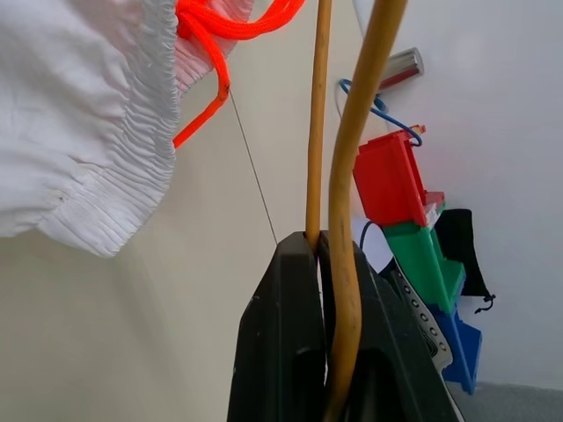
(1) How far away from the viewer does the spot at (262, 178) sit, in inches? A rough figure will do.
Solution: 12 in from the camera.
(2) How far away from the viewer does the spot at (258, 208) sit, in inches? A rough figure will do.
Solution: 12 in from the camera.
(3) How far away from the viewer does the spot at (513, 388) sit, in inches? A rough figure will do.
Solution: 23 in from the camera.
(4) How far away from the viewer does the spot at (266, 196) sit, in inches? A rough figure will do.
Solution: 12 in from the camera.
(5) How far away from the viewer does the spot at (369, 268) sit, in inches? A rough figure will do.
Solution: 3 in from the camera.
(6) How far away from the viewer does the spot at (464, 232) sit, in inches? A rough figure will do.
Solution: 22 in from the camera.
